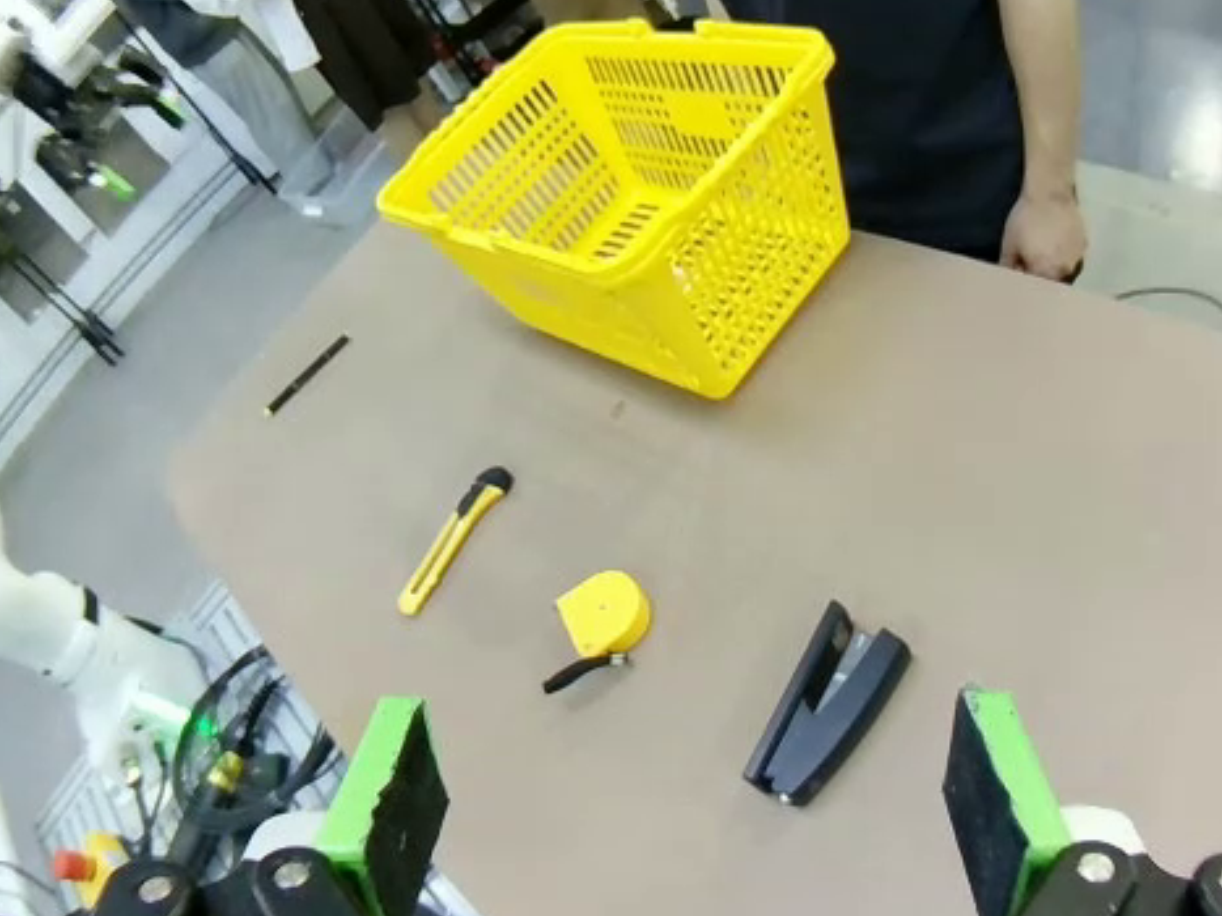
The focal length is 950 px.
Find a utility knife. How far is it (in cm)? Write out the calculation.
Pixel: (451, 537)
Edges: (400, 609), (504, 468)
Apparent size = √((504 - 400)² + (609 - 468)²) = 175 px
True size ≈ 14.6 cm
Depth = focal length × true size / apparent size = 950 × 14.6 / 175 = 79.3 cm
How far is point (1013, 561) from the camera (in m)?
0.557
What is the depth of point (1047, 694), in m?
0.497
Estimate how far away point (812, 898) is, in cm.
48.2
